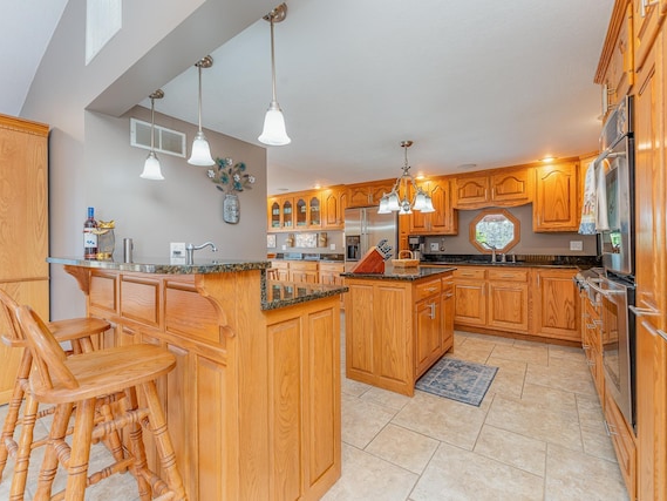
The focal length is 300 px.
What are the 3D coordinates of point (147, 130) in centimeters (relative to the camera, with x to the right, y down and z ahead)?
(-146, -93, 239)

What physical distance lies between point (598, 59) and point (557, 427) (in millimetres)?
2280

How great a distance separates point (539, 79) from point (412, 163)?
2.05 meters

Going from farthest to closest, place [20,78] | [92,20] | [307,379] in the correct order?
[20,78]
[92,20]
[307,379]

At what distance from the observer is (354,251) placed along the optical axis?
17.5 ft

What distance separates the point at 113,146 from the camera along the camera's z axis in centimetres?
216

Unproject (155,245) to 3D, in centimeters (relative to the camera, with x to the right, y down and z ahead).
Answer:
(-143, -4, 245)

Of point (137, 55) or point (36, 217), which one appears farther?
point (36, 217)

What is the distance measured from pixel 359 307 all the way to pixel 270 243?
493cm

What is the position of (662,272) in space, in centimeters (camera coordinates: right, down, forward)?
(103, 7, 94)

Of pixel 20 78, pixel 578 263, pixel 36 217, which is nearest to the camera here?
pixel 36 217

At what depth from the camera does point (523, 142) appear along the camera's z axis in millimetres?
3230

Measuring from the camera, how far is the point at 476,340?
381cm

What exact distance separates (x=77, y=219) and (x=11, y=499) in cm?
158

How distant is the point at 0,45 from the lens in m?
2.55

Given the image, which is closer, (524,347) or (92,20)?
(92,20)

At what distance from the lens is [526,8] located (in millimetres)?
1423

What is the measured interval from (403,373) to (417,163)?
9.00 feet

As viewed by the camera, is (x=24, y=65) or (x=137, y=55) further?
(x=24, y=65)

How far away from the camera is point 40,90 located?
276cm

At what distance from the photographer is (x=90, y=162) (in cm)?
207

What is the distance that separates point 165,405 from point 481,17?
2349mm

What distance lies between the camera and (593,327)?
2.23 metres
